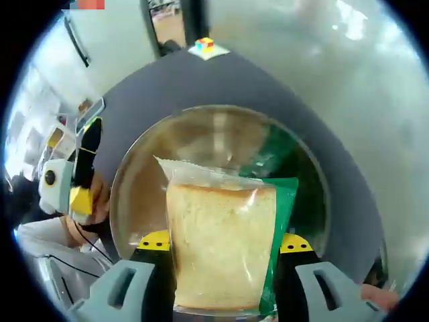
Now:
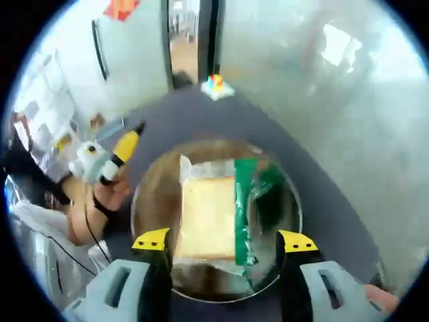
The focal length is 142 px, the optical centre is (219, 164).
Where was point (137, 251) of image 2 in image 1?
on the gripper
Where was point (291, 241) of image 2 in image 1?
on the gripper
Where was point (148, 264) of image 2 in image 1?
on the gripper
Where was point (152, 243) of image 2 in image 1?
on the gripper
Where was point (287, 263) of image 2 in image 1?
on the gripper
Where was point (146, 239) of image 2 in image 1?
on the gripper
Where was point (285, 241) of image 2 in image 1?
on the gripper
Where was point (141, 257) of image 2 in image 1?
on the gripper
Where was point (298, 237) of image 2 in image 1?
on the gripper
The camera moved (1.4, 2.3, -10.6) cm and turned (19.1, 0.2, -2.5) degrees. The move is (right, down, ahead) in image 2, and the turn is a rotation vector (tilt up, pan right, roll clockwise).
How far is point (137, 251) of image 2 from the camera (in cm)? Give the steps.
Match in image 1: it moves with the camera, so can't triangulate
Depth ≈ 6.4 cm
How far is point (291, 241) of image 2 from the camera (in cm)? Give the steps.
Match in image 1: it moves with the camera, so can't triangulate
Depth ≈ 7.8 cm
